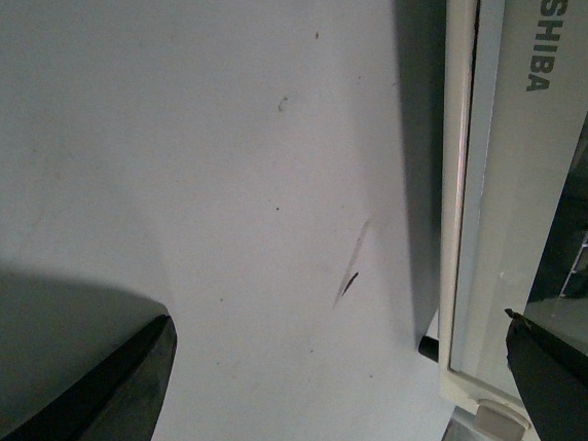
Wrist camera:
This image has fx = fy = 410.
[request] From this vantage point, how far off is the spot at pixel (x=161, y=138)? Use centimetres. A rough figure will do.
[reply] Looks like 8 cm.
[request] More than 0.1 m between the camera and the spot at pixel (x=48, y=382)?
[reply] no
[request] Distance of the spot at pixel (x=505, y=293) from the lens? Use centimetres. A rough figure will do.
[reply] The spot at pixel (x=505, y=293) sits about 20 cm away.
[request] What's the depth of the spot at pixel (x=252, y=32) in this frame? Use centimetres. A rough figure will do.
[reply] About 9 cm.
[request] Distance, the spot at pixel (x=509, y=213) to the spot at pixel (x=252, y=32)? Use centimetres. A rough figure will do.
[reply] Roughly 13 cm.
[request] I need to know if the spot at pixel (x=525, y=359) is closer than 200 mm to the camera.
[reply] yes
